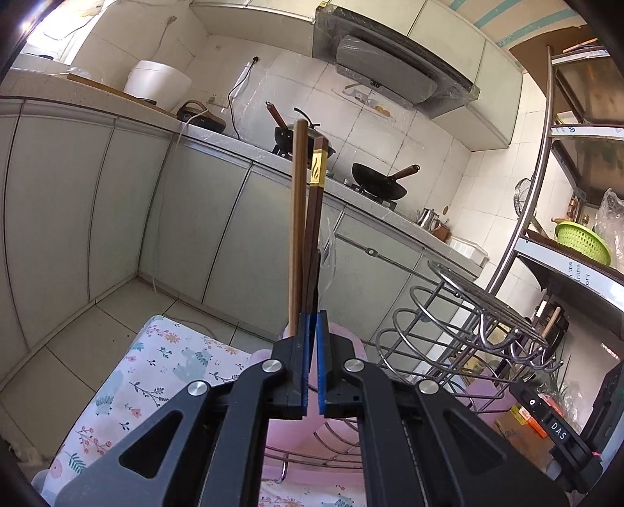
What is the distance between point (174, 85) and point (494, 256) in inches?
66.94

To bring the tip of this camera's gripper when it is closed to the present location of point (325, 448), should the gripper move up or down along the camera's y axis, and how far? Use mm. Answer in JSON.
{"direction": "down", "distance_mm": 130}

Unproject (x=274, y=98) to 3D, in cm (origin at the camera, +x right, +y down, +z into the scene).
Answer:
(-23.6, -97.4, 123.3)

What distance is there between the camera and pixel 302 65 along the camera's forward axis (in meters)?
1.166

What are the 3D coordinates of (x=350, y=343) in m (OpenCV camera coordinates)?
(0.016, 0.037, 0.098)

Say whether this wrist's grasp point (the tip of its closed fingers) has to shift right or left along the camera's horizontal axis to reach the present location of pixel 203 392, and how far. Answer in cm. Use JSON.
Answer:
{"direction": "left", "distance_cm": 3.5}

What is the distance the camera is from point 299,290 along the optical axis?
0.397 feet

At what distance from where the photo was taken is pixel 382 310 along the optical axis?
1038 mm

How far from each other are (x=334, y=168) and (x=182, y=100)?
958 mm

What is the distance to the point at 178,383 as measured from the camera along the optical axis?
20.9 cm

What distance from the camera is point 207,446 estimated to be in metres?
0.051

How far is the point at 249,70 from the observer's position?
115.8cm

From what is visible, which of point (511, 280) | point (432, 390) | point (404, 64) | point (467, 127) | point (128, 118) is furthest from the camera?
point (467, 127)

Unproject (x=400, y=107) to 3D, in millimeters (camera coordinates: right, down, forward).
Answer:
(570, -970, 1265)

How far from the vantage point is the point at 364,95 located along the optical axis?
124.3 cm

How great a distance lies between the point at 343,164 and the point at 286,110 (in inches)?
19.58

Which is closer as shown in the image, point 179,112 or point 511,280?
point 511,280

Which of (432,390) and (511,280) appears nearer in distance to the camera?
(432,390)

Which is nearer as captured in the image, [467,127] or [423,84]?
[423,84]

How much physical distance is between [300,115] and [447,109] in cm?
90.0

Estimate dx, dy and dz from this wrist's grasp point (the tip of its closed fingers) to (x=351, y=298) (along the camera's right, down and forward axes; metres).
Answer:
(0.165, 0.139, 0.882)

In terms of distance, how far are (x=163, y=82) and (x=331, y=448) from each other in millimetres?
1234

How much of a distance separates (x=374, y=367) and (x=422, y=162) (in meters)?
1.618

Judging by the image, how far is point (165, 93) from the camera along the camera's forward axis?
71.3 centimetres

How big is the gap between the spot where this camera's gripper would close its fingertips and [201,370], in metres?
0.201

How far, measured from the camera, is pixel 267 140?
4.312 feet

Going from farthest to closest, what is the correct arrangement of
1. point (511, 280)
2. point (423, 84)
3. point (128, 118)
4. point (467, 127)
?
1. point (467, 127)
2. point (423, 84)
3. point (511, 280)
4. point (128, 118)
